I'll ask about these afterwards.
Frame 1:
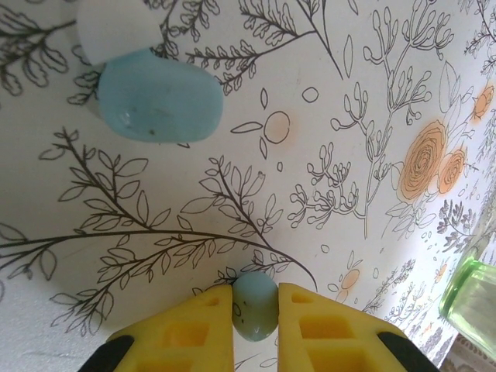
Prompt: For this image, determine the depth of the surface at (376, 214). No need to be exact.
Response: 0.13m.

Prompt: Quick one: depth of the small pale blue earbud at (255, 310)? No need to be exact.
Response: It's 0.09m away.

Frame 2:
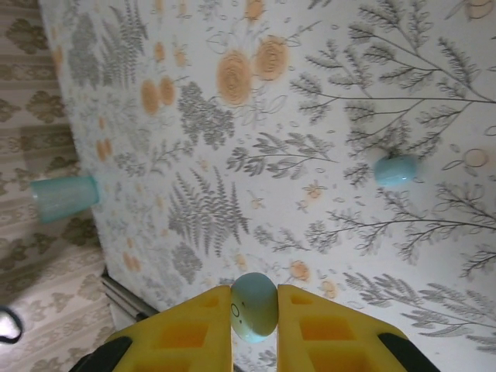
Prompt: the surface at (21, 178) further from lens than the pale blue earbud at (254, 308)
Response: Yes.

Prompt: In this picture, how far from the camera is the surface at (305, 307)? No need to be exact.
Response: The camera is 0.08m from the surface at (305, 307).

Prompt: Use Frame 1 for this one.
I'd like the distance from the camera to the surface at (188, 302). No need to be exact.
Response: Estimated at 0.08m.

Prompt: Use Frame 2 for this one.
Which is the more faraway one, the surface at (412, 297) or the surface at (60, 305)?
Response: The surface at (60, 305), by depth.

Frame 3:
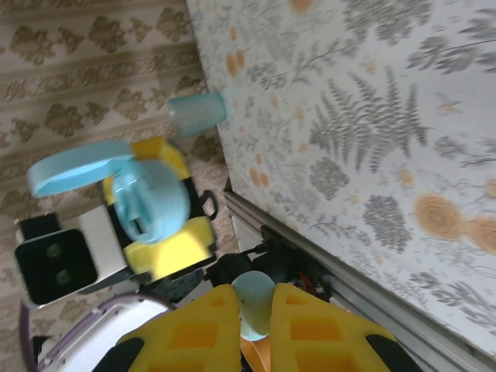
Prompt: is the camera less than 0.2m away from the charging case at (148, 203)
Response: Yes.

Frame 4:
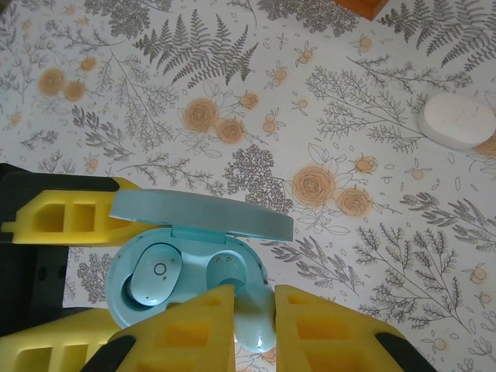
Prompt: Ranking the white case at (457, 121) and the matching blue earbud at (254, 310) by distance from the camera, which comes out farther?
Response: Farther: the white case

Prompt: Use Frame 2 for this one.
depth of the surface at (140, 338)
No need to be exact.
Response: 0.06m or so.

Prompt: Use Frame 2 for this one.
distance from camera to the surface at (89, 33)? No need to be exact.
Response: It's about 0.43m away.

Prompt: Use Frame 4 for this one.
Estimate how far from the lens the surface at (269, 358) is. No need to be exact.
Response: About 0.28m.

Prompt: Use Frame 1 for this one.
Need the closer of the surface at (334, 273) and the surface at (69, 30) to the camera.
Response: The surface at (69, 30) is nearer the lens.

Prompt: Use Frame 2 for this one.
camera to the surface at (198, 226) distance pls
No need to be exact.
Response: The depth is 0.34m.

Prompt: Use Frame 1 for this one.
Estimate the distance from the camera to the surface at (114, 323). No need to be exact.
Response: The camera is 0.07m from the surface at (114, 323).

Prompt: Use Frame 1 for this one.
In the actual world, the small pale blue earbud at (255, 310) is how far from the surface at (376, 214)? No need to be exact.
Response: ~0.08m

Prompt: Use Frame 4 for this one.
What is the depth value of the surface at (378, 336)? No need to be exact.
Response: The camera is 0.06m from the surface at (378, 336).

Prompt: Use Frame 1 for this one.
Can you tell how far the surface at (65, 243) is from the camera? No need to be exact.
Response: Somewhere near 0.06m.

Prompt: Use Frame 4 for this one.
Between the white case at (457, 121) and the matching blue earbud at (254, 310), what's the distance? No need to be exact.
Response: My estimate is 0.27m.

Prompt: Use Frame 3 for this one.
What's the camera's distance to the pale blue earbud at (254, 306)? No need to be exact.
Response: Somewhere near 0.08m.

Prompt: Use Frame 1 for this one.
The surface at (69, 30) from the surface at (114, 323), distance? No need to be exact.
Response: Roughly 0.06m in a straight line.

